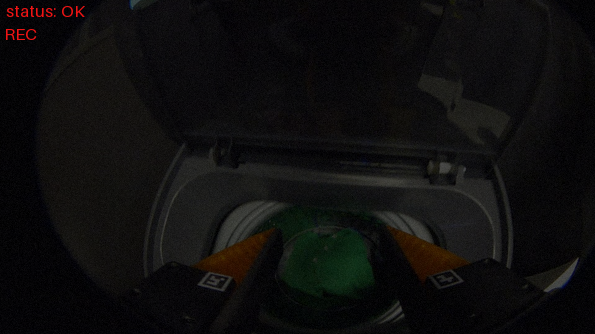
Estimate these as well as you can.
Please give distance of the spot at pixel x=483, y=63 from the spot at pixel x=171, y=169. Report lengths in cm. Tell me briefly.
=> Approximately 33.7 cm.
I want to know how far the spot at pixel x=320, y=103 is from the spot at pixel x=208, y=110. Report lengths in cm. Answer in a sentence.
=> That's roughly 11.5 cm.
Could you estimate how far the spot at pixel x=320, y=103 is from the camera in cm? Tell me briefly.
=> About 14.8 cm.
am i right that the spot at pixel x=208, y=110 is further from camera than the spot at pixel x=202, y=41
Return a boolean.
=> True
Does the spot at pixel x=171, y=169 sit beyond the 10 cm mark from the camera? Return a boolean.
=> True
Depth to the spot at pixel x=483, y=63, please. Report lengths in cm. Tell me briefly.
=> Looks like 7.3 cm.
